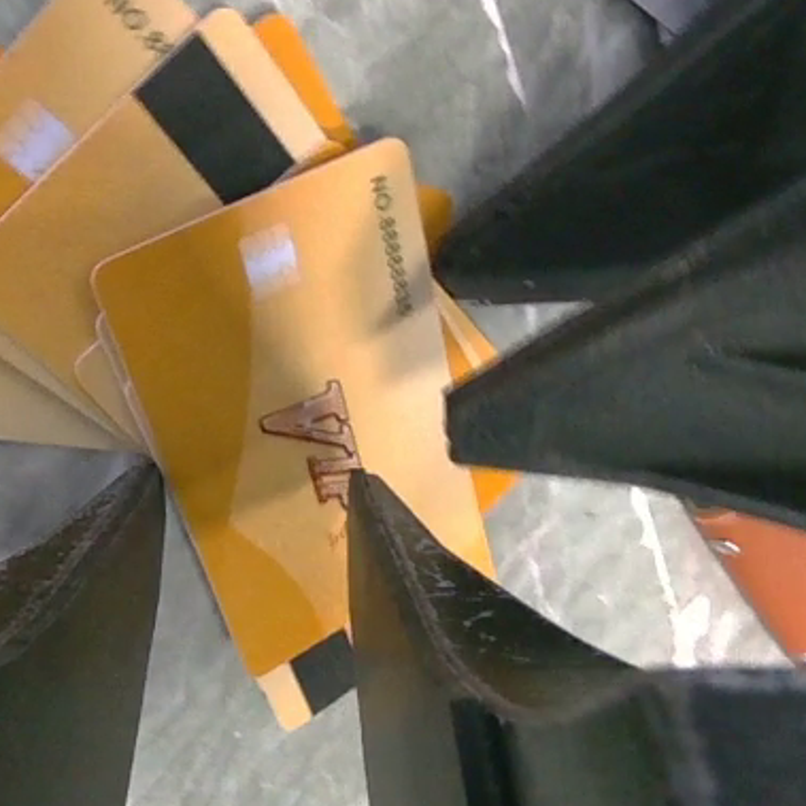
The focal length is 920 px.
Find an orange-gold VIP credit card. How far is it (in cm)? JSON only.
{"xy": [196, 141], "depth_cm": 13.0}
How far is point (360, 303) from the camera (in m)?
0.150
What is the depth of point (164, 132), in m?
0.128
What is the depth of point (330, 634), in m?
0.170
